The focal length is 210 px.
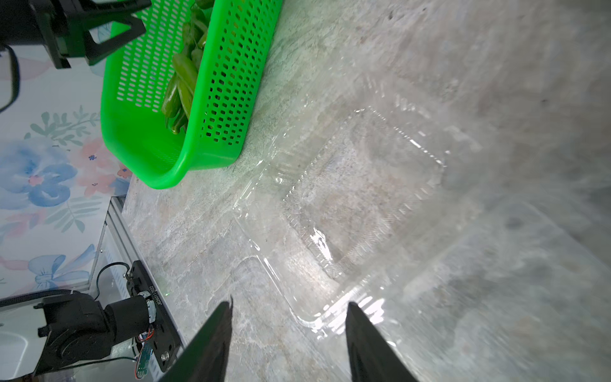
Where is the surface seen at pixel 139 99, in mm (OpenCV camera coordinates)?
(-248, -138, 349)

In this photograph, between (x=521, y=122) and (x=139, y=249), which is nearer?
(x=521, y=122)

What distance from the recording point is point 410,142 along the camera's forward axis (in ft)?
0.60

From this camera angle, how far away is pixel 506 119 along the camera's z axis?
151 mm

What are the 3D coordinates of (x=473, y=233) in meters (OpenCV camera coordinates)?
(0.133, 0.029, 0.157)

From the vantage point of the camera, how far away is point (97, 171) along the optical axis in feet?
1.63

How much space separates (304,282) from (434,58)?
0.23 metres

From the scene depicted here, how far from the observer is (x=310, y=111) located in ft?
0.78

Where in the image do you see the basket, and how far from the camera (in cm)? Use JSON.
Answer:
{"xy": [224, 83], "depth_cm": 22.2}

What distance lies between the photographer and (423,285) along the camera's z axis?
173mm

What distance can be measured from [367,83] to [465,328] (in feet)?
0.67

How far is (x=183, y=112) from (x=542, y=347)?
1.297 feet

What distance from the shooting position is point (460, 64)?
6.56 inches

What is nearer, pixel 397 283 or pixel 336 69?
pixel 397 283

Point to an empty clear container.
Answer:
[363, 198]

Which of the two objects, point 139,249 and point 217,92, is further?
point 139,249

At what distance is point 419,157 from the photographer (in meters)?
0.18

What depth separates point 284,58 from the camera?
0.857 feet

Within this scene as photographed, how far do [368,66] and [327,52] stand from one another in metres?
0.05
